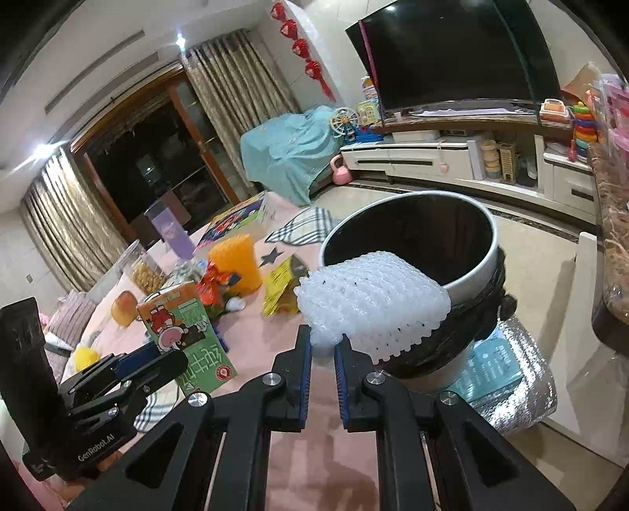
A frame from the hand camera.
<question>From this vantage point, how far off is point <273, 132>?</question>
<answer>2034 mm.</answer>
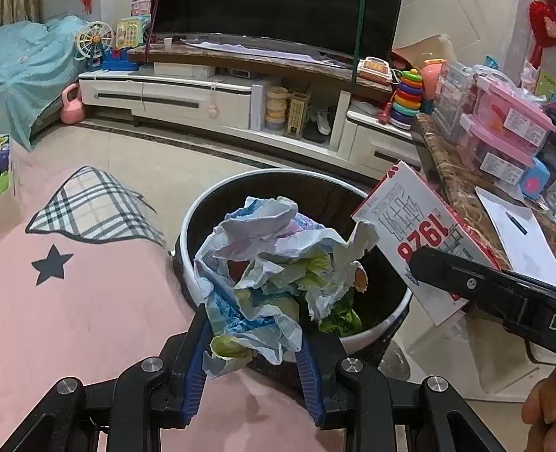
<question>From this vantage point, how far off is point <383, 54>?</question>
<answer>1012 mm.</answer>
